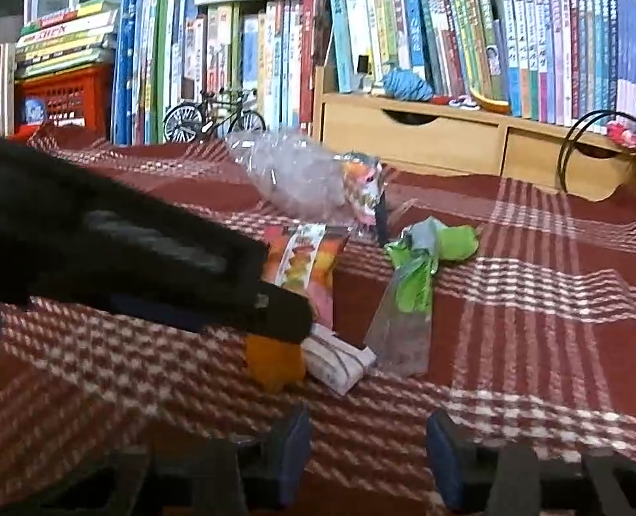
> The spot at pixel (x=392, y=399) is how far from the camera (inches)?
That's 8.2 inches.
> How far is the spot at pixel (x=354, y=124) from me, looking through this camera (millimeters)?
Roughly 638 millimeters.
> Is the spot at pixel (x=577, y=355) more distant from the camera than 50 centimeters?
No
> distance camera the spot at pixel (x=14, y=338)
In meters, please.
Around 0.240 meters.
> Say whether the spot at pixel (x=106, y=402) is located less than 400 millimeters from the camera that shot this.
Yes
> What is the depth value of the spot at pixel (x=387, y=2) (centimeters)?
62.0 centimeters, roughly.
